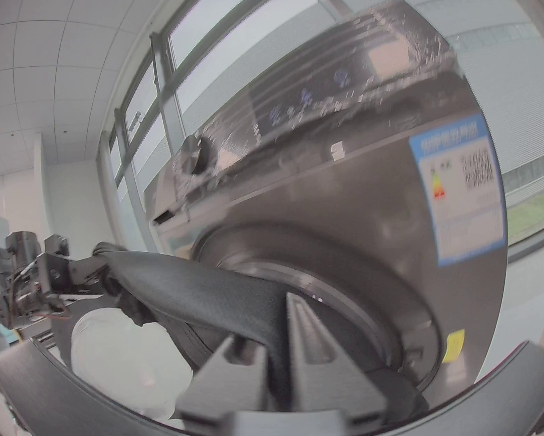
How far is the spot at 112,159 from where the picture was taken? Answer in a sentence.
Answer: Its depth is about 2.636 metres.
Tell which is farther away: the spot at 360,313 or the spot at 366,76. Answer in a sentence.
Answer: The farther one is the spot at 360,313.
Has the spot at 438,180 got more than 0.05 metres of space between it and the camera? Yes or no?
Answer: yes
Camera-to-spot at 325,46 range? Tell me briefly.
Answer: About 0.112 metres.
